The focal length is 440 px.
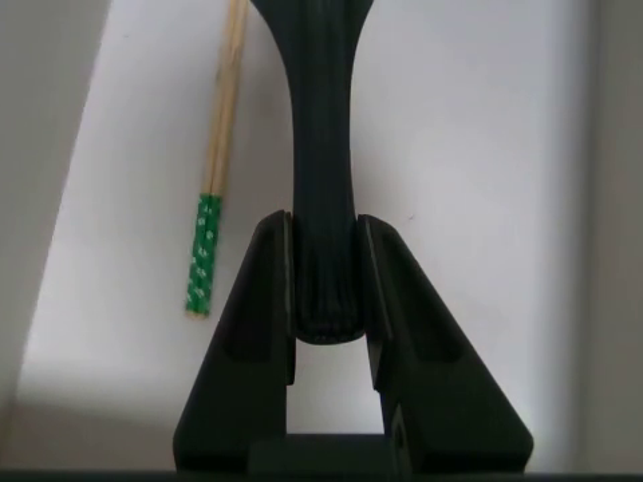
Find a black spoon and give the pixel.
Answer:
[319,122]

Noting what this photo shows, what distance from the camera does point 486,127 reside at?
0.295 metres

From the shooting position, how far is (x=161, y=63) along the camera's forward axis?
0.292 metres

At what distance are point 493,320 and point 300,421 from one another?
132mm

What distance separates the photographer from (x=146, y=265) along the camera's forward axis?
275mm

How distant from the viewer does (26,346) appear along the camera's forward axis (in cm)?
25.8

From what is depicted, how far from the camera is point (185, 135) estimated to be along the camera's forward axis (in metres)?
0.291

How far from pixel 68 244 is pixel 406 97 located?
23.8 cm

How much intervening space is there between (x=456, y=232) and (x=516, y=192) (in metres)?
0.048

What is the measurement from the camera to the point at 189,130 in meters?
0.292

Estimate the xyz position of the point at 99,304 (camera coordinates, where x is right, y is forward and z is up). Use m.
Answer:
(-0.140, 0.267, -0.040)

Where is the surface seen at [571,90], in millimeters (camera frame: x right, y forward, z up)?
(158, 288, 96)

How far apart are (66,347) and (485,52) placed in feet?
1.071

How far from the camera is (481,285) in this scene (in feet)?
0.922

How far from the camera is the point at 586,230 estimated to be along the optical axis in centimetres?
27.4
